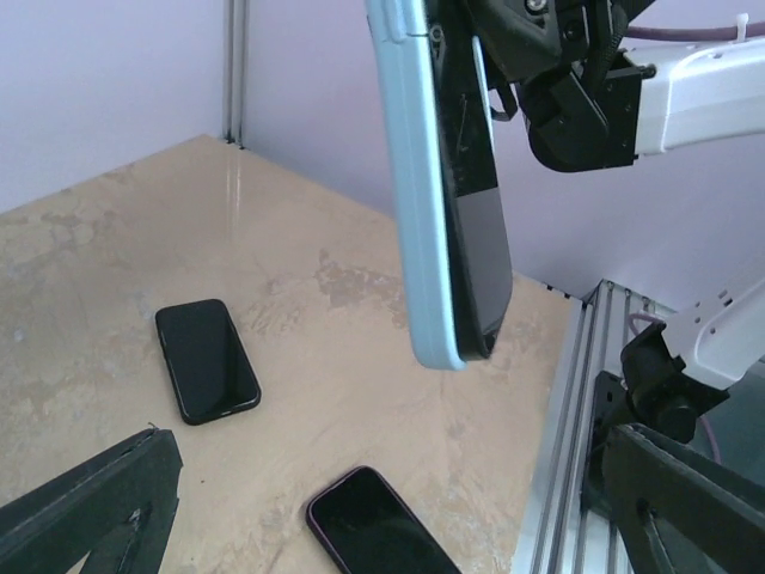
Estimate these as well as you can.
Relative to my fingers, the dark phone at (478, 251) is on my right.
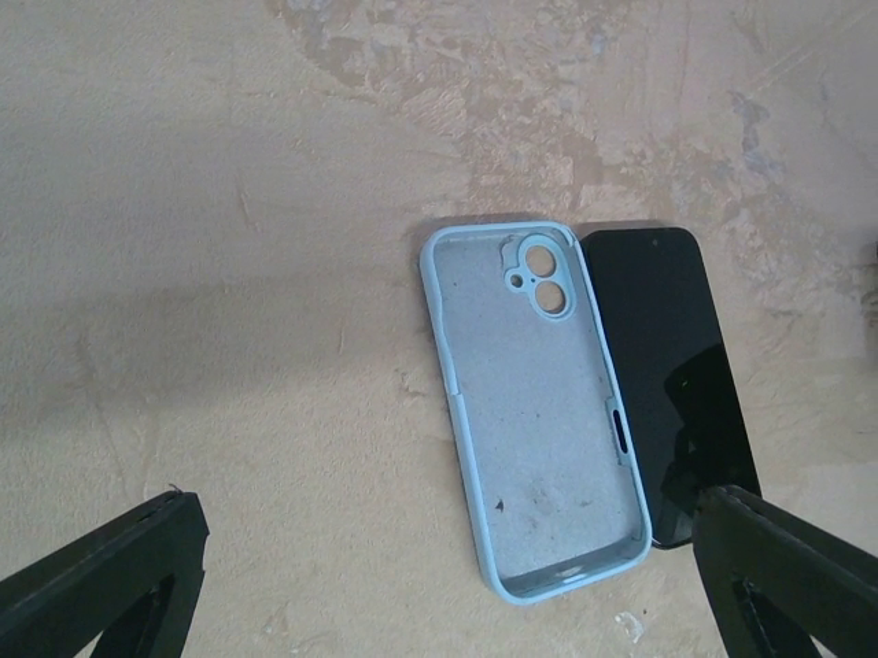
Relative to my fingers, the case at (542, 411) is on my right.
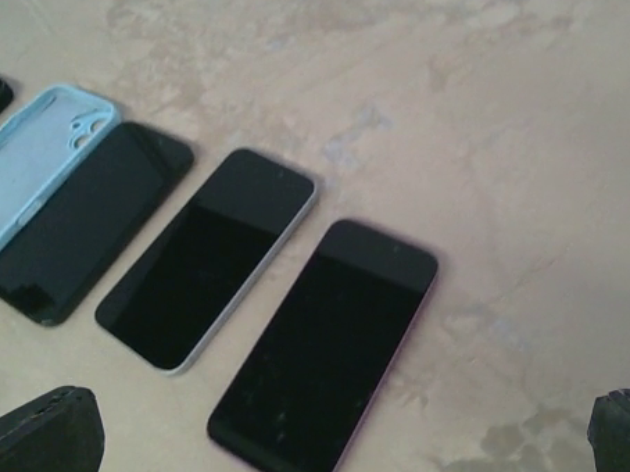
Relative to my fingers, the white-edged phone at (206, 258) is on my left.
